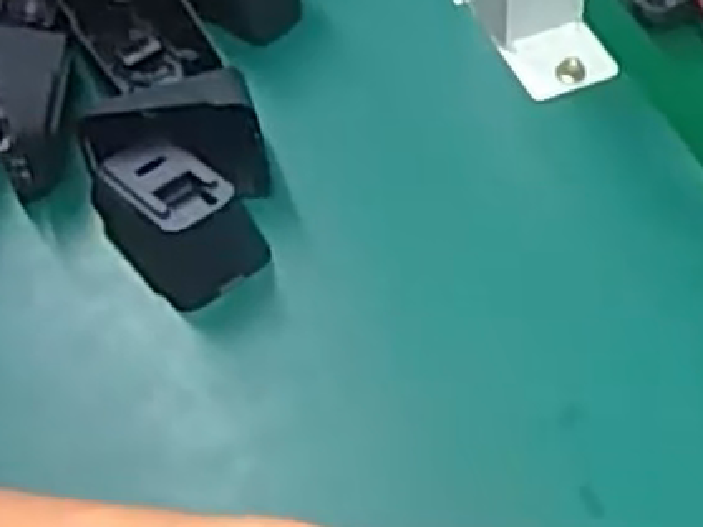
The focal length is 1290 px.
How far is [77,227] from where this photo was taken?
523mm

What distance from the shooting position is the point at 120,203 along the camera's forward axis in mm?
501

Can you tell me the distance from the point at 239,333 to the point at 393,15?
179 millimetres

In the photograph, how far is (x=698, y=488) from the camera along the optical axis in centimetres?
43.0

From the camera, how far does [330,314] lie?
19.21 inches

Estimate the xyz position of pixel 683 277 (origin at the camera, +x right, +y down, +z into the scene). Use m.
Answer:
(0.125, 0.005, 0.481)

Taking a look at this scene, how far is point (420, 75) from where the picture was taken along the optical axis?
0.560m

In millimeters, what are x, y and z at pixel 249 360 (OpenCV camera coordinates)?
(-37, 36, 478)

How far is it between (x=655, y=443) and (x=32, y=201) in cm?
25.8

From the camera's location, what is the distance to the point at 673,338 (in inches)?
18.30

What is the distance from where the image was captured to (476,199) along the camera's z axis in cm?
51.5

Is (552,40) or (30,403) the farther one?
(552,40)

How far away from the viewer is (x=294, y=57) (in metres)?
0.568

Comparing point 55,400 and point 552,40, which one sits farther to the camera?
point 552,40

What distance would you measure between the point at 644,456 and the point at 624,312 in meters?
0.060

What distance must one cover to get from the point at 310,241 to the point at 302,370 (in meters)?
0.061

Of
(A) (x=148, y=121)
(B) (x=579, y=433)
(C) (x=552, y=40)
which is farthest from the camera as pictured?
(C) (x=552, y=40)

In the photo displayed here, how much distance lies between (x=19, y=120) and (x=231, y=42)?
0.333ft

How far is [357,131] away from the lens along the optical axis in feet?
1.785

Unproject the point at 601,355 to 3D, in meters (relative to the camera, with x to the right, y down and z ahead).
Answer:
(0.090, 0.033, 0.463)

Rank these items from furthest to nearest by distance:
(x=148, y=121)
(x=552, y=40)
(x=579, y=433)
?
(x=552, y=40) > (x=148, y=121) > (x=579, y=433)

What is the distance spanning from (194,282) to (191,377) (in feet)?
0.127
